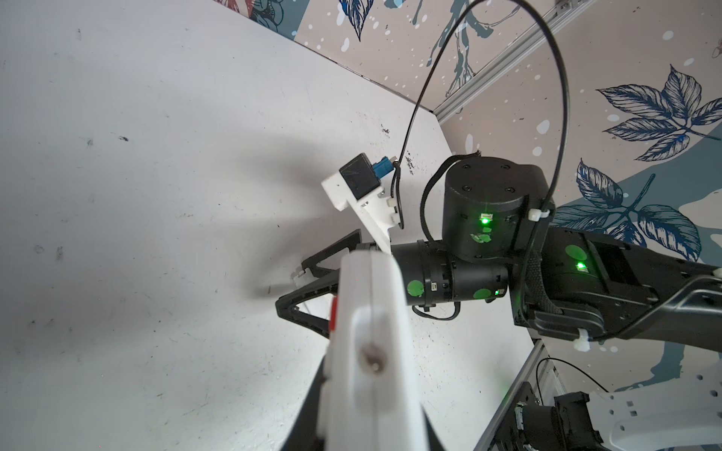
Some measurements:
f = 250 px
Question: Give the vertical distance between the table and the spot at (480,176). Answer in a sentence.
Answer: It's 0.218 meters up.

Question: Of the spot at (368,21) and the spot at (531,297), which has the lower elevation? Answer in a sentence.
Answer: The spot at (368,21) is lower.

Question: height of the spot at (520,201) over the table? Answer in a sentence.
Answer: Its height is 0.233 meters.

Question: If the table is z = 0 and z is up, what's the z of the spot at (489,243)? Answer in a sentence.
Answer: Its height is 0.204 meters.

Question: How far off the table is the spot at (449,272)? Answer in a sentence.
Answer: Its height is 0.158 meters.

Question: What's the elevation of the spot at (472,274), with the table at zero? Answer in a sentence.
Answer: It's 0.172 meters up.

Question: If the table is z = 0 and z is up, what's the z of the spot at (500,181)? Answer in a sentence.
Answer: Its height is 0.227 meters.

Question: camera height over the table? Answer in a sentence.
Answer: It's 0.272 meters up.

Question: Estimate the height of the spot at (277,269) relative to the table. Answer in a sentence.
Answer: Its height is 0.000 meters.

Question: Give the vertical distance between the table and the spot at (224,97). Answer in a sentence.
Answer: It's 0.000 meters up.

